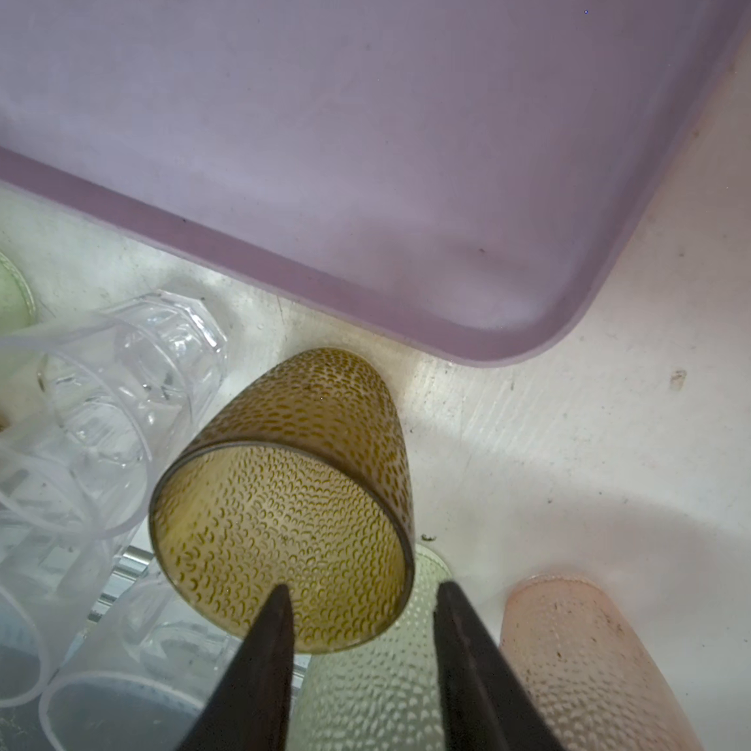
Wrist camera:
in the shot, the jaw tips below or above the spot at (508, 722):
above
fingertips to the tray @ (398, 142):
right by 10 millimetres / up by 83 millimetres / forward by 94 millimetres
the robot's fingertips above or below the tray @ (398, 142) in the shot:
below
